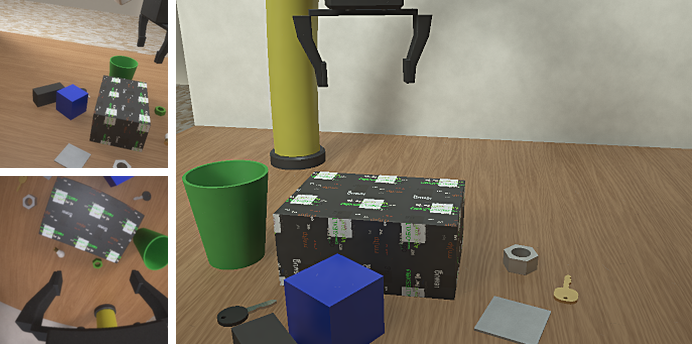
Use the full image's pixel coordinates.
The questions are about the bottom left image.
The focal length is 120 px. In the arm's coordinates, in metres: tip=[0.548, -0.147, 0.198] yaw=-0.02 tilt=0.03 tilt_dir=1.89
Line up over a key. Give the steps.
Key: pixel (144, 196)
Spot straight below the gripper: (92, 241)
Error right in the image ≈ 0.133 m
Error up in the image ≈ 0.097 m
Image right, in the arm's axes = (cos(yaw), sin(yaw)) = (cos(-0.02), sin(-0.02)) = (1.000, -0.020)
Image up, in the arm's axes = (-sin(yaw), cos(yaw)) = (0.020, 1.000)
Move = error right × image right + error up × image up = 0.133 × (1.000, -0.020) + 0.097 × (0.020, 1.000) = (0.135, 0.094) m
Target = tip + move = (0.548, -0.147) + (0.135, 0.094) = (0.683, -0.053) m
Length of the move = √(0.135² + 0.094²) = 0.165 m
Lined up before moving (within 0.02 m)? 0.165 ≥ 0.02, so no
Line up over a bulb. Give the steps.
Bulb: pixel (59, 252)
Spot straight below the gripper: (92, 241)
Error right in the image ≈ -0.080 m
Error up in the image ≈ -0.056 m
Image right, in the arm's axes = (cos(yaw), sin(yaw)) = (cos(-0.02), sin(-0.02)) = (1.000, -0.020)
Image up, in the arm's axes = (-sin(yaw), cos(yaw)) = (0.020, 1.000)
Move = error right × image right + error up × image up = -0.080 × (1.000, -0.020) + (-0.056) × (0.020, 1.000) = (-0.081, -0.054) m
Target = tip + move = (0.548, -0.147) + (-0.081, -0.054) = (0.467, -0.201) m
Length of the move = √((-0.081)² + (-0.054)²) = 0.097 m
Lined up before moving (within 0.02 m)? 0.097 ≥ 0.02, so no
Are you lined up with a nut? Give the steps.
Nut: pixel (98, 265)
Spot straight below the gripper: (92, 241)
Error right in the image ≈ 0.026 m
Error up in the image ≈ -0.102 m
Image right, in the arm's axes = (cos(yaw), sin(yaw)) = (cos(-0.02), sin(-0.02)) = (1.000, -0.020)
Image up, in the arm's axes = (-sin(yaw), cos(yaw)) = (0.020, 1.000)
Move = error right × image right + error up × image up = 0.026 × (1.000, -0.020) + (-0.102) × (0.020, 1.000) = (0.024, -0.103) m
Target = tip + move = (0.548, -0.147) + (0.024, -0.103) = (0.572, -0.250) m
Length of the move = √(0.024² + (-0.103)²) = 0.106 m
Lined up (within 0.02 m)? 0.106 ≥ 0.02, so no
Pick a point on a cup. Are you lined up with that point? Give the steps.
Cup: pixel (156, 249)
Spot straight below the gripper: (92, 241)
Error right in the image ≈ 0.172 m
Error up in the image ≈ -0.033 m
Image right, in the arm's axes = (cos(yaw), sin(yaw)) = (cos(-0.02), sin(-0.02)) = (1.000, -0.020)
Image up, in the arm's axes = (-sin(yaw), cos(yaw)) = (0.020, 1.000)
Move = error right × image right + error up × image up = 0.172 × (1.000, -0.020) + (-0.033) × (0.020, 1.000) = (0.171, -0.036) m
Target = tip + move = (0.548, -0.147) + (0.171, -0.036) = (0.719, -0.183) m
Length of the move = √(0.171² + (-0.036)²) = 0.175 m
Lined up (within 0.02 m)? 0.175 ≥ 0.02, so no
